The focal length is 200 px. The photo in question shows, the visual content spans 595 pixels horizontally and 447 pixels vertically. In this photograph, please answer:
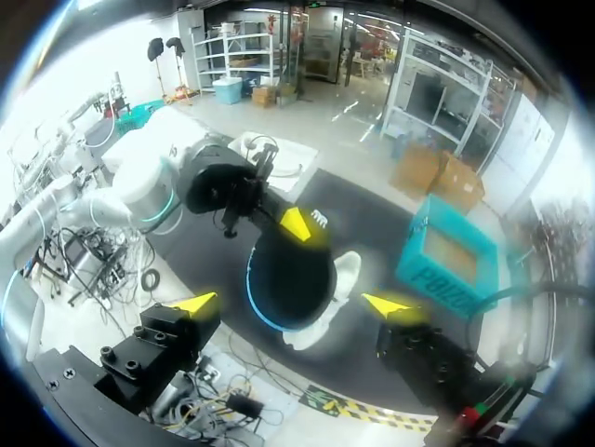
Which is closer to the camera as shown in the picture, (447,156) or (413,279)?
(413,279)

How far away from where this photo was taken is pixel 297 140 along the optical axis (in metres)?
2.395

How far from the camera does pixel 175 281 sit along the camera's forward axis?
4.135ft

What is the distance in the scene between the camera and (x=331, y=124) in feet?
8.977

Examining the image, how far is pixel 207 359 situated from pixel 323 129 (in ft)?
9.624

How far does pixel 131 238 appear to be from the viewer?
141.9cm

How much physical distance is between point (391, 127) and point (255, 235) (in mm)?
2784

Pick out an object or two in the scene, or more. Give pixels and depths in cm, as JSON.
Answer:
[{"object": "shoe", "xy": [346, 268], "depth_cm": 50.4}]

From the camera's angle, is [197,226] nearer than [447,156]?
Yes

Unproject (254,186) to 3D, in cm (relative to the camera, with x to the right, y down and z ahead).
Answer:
(-4.5, -4.6, 23.4)

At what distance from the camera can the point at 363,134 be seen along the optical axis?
2.609 meters

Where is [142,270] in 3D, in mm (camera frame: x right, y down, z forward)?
(-1248, 385, 1273)

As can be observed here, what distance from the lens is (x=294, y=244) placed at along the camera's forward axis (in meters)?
0.227

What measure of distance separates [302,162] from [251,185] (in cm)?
56.7

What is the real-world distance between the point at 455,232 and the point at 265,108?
3.386 m

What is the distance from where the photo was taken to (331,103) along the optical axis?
328.3 cm

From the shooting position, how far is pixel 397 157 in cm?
212.8

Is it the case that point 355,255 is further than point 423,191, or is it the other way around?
point 423,191
